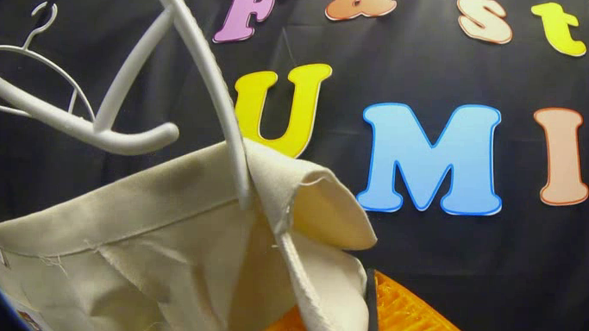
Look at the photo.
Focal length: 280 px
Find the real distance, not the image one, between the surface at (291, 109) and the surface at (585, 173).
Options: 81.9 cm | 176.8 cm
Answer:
81.9 cm
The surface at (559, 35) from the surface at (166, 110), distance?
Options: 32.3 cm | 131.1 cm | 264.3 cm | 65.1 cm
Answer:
131.1 cm
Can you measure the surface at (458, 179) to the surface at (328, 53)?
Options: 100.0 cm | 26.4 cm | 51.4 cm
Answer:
51.4 cm
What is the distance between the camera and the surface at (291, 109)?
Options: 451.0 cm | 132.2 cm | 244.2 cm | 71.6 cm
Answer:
71.6 cm
